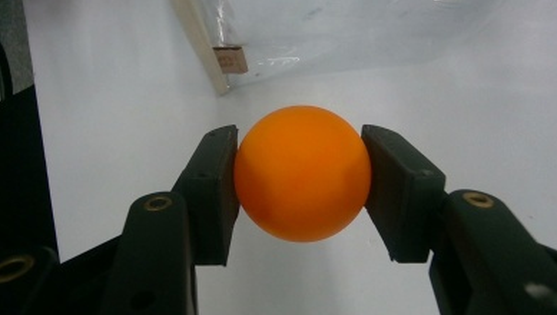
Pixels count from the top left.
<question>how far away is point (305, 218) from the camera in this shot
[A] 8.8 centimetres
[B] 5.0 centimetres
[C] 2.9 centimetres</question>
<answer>A</answer>
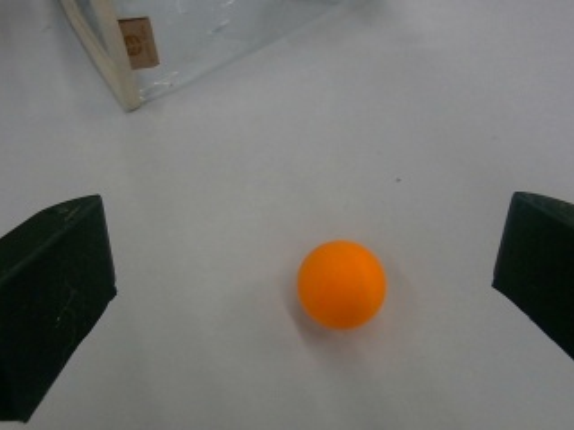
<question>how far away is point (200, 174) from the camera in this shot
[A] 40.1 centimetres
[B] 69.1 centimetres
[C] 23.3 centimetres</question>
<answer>C</answer>
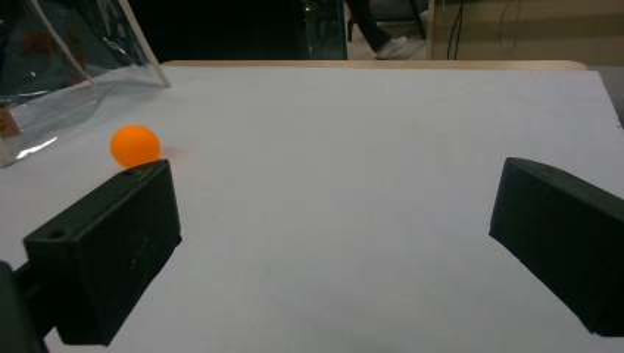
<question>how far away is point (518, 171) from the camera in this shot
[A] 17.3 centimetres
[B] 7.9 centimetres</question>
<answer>B</answer>
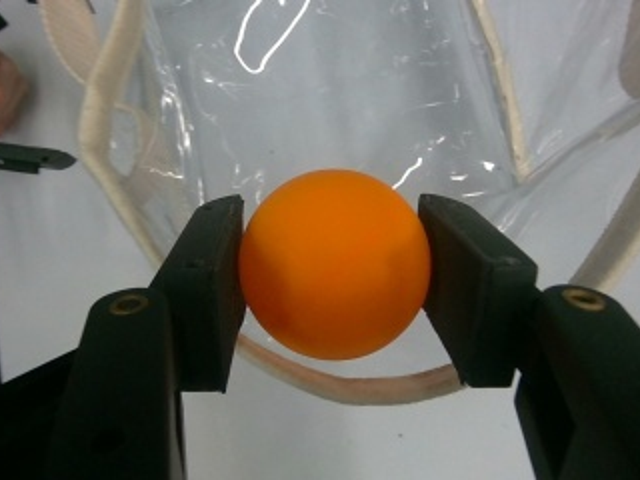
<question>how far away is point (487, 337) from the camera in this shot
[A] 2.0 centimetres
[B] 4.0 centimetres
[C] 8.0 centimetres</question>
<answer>C</answer>
